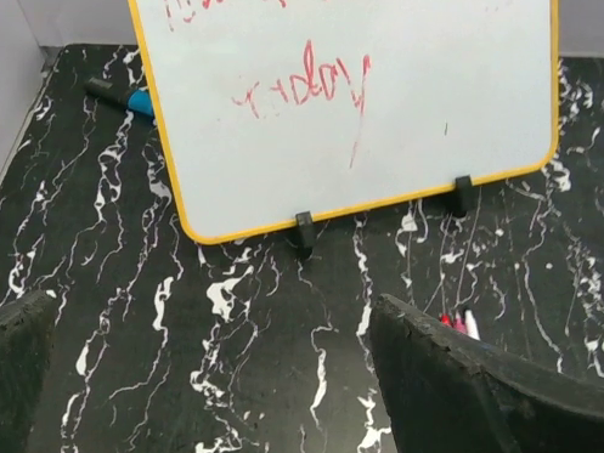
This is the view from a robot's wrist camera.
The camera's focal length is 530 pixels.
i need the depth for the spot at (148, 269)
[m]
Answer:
The spot at (148, 269) lies at roughly 0.470 meters from the camera.
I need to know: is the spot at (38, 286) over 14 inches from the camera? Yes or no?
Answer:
Yes.
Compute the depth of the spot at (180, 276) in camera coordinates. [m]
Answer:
The range from the camera to the spot at (180, 276) is 0.467 meters.
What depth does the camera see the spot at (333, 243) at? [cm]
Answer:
From the viewpoint of this photo, the spot at (333, 243) is 49.4 centimeters away.
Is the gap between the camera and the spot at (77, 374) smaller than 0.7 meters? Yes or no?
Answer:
Yes.
